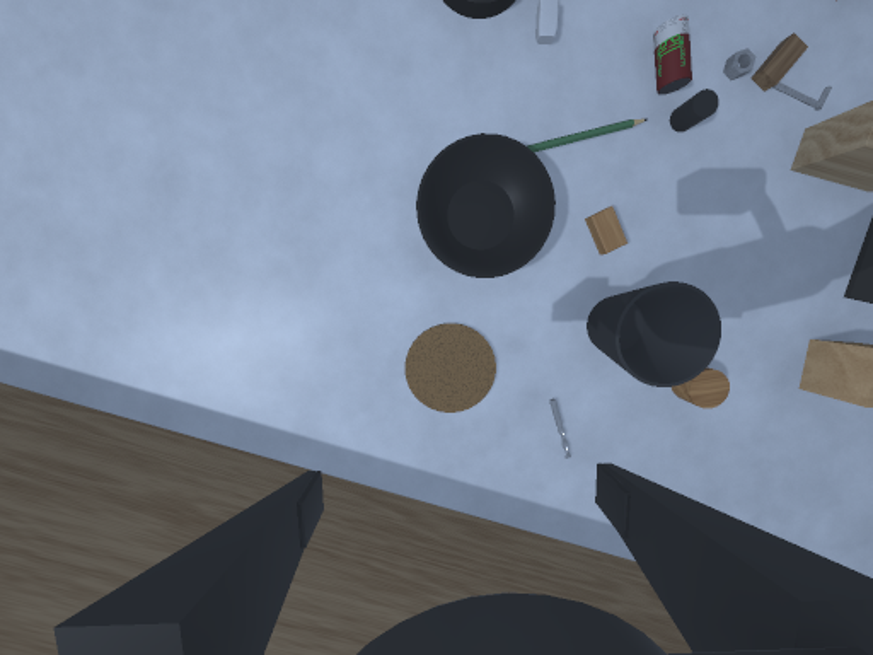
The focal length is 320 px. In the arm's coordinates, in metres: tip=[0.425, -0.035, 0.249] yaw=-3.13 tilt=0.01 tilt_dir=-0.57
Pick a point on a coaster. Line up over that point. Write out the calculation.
Coaster: pixel (450, 367)
Going straight down, the gripper lands at: (441, 356)
Gap right in the picture ≈ 0.010 m
Gap up in the picture ≈ -0.011 m
Picture right, in the arm's axes = (cos(yaw), sin(yaw)) = (cos(-3.13), sin(-3.13)) = (-1.000, -0.012)
Picture up, in the arm's axes = (-sin(yaw), cos(yaw)) = (0.012, -1.000)
Move = gap right × picture right + gap up × picture up = 0.010 × (-1.000, -0.012) + (-0.011) × (0.012, -1.000) = (-0.010, 0.011) m
Goal = tip + move = (0.425, -0.035) + (-0.010, 0.011) = (0.415, -0.024) m
Length of the move = √((-0.010)² + 0.011²) = 0.015 m
Lined up before moving (within 0.02 m)? 0.015 < 0.02, so yes
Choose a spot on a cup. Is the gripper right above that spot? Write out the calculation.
Cup: pixel (659, 331)
Going straight down, the gripper lands at: (441, 356)
Gap right in the picture ≈ 0.210 m
Gap up in the picture ≈ 0.026 m
Picture right, in the arm's axes = (cos(yaw), sin(yaw)) = (cos(-3.13), sin(-3.13)) = (-1.000, -0.012)
Picture up, in the arm's axes = (-sin(yaw), cos(yaw)) = (0.012, -1.000)
Move = gap right × picture right + gap up × picture up = 0.210 × (-1.000, -0.012) + 0.026 × (0.012, -1.000) = (-0.210, -0.029) m
Goal = tip + move = (0.425, -0.035) + (-0.210, -0.029) = (0.215, -0.064) m
Length of the move = √((-0.210)² + (-0.029)²) = 0.212 m
Lined up (within 0.02 m)? 0.212 ≥ 0.02, so no
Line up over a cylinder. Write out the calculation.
Cylinder: pixel (705, 389)
Going straight down, the gripper lands at: (441, 356)
Gap right in the picture ≈ 0.260 m
Gap up in the picture ≈ -0.032 m
Picture right, in the arm's axes = (cos(yaw), sin(yaw)) = (cos(-3.13), sin(-3.13)) = (-1.000, -0.012)
Picture up, in the arm's axes = (-sin(yaw), cos(yaw)) = (0.012, -1.000)
Move = gap right × picture right + gap up × picture up = 0.260 × (-1.000, -0.012) + (-0.032) × (0.012, -1.000) = (-0.260, 0.029) m
Goal = tip + move = (0.425, -0.035) + (-0.260, 0.029) = (0.165, -0.006) m
Length of the move = √((-0.260)² + 0.029²) = 0.262 m
Lined up before moving (within 0.02 m)? 0.262 ≥ 0.02, so no
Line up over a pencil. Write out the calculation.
Pencil: pixel (583, 135)
Going straight down, the gripper lands at: (441, 356)
Gap right in the picture ≈ 0.135 m
Gap up in the picture ≈ 0.211 m
Picture right, in the arm's axes = (cos(yaw), sin(yaw)) = (cos(-3.13), sin(-3.13)) = (-1.000, -0.012)
Picture up, in the arm's axes = (-sin(yaw), cos(yaw)) = (0.012, -1.000)
Move = gap right × picture right + gap up × picture up = 0.135 × (-1.000, -0.012) + 0.211 × (0.012, -1.000) = (-0.132, -0.213) m
Goal = tip + move = (0.425, -0.035) + (-0.132, -0.213) = (0.293, -0.248) m
Length of the move = √((-0.132)² + (-0.213)²) = 0.251 m
Lined up before moving (within 0.02 m)? 0.251 ≥ 0.02, so no
